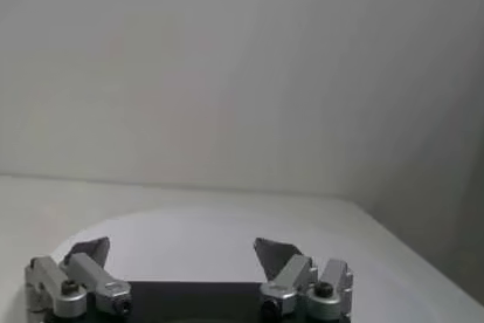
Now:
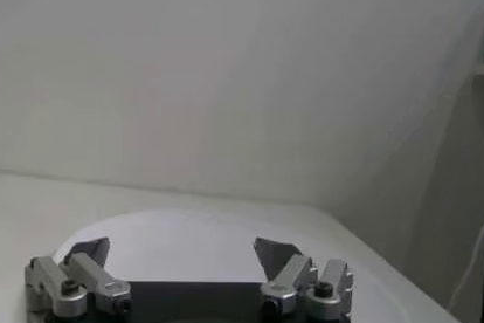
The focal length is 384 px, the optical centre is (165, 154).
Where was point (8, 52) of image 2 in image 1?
[11, 53]
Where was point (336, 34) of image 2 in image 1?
[355, 9]
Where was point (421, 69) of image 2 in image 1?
[456, 41]
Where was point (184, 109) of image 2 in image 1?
[193, 101]
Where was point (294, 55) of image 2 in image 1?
[309, 36]
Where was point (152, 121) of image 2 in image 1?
[161, 115]
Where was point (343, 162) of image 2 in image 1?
[370, 148]
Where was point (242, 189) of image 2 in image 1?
[260, 182]
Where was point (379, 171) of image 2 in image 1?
[412, 157]
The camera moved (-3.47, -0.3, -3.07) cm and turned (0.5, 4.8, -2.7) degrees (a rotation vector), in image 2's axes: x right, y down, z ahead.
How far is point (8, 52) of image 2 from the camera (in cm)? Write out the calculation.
Match in image 1: (11, 53)
Lens distortion: small
Corrected for the turn = (11, 53) rotated by (-0.5, -4.8, 2.7) degrees = (-22, 45)
Shift in x = -22 - 8 = -30 px
Pixels from centre = -22 - 165 = -187 px
Depth = (focal length · move right - pixels from centre · move ahead) / shift = (384 · (-3.47) - (-187) · (-3.07)) / (-30) = (-1332.48 - 574.09) / (-30) = -1906.57 / (-30) = 63.6 cm
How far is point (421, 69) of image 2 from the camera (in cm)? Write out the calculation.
Match in image 1: (456, 41)
Lens distortion: small
Corrected for the turn = (456, 41) rotated by (-0.5, -4.8, 2.7) degrees = (412, 63)
Shift in x = 412 - 421 = -9 px, too small to triangulate
Estimated depth ≈ 64.7 cm
